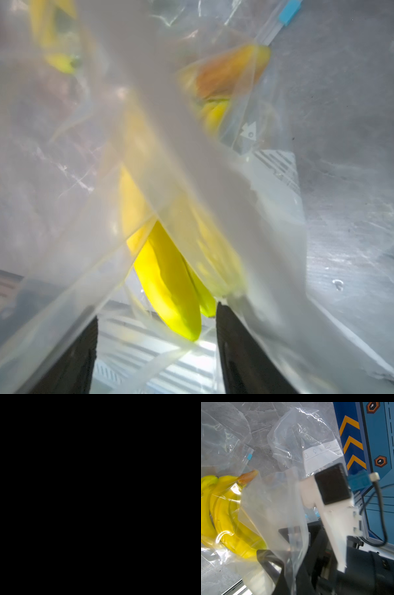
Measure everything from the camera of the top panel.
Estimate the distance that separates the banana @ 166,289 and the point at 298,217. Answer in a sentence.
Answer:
The estimated distance from the point at 298,217 to the banana @ 166,289 is 5.1 in.
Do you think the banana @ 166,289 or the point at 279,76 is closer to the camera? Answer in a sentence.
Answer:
Between the point at 279,76 and the banana @ 166,289, the nearer to the camera turns out to be the banana @ 166,289.
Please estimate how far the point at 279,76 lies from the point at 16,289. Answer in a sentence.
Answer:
Measured point to point, the point at 279,76 and the point at 16,289 are 24.6 in apart.
